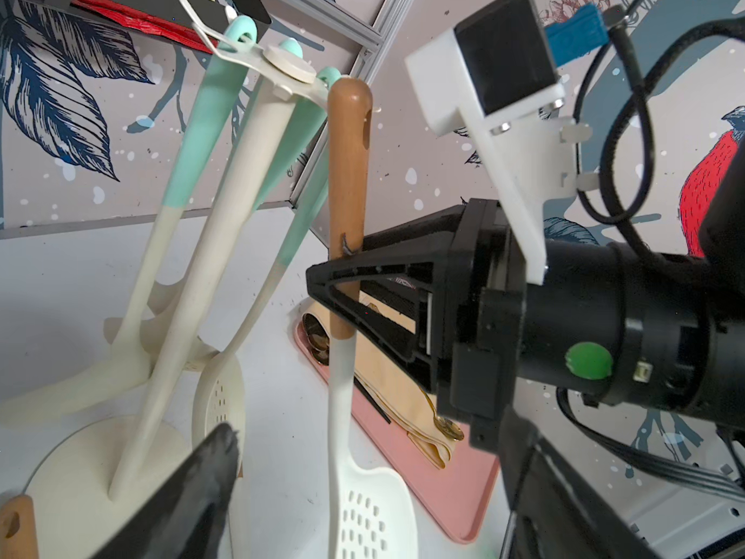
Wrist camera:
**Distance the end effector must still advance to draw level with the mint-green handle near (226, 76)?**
140 mm from the fingertips.

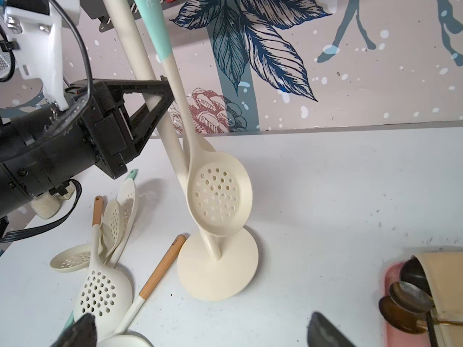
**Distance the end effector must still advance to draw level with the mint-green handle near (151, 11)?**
168 mm from the fingertips.

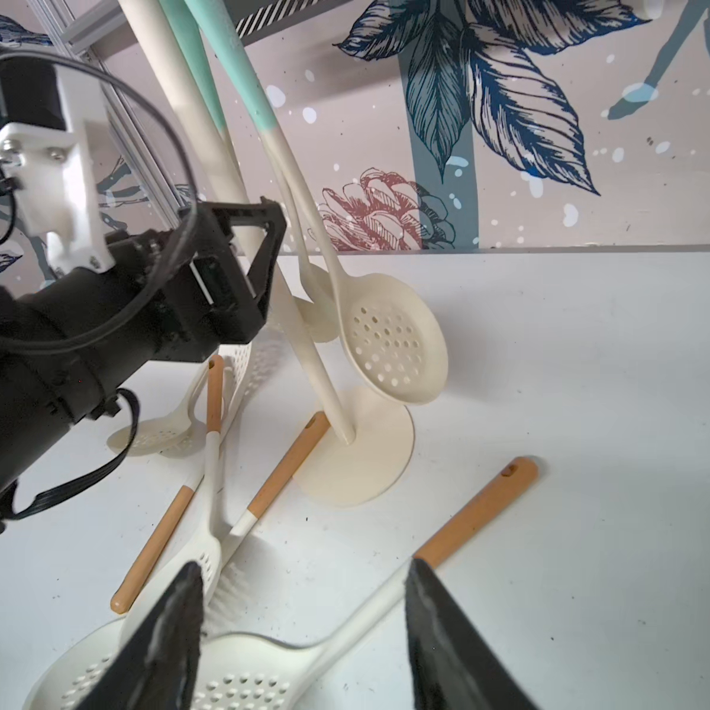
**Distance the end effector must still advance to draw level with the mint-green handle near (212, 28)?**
198 mm from the fingertips.

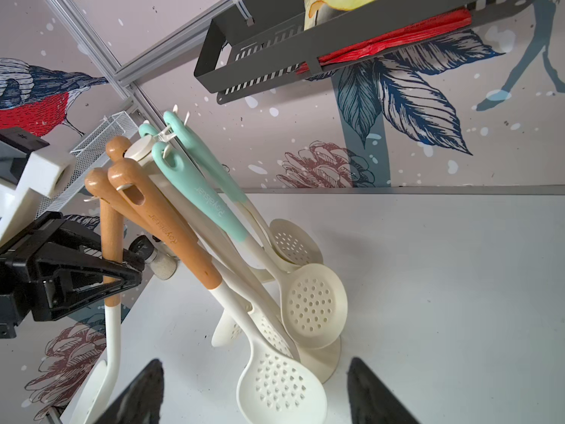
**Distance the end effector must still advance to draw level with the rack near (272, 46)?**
316 mm from the fingertips.

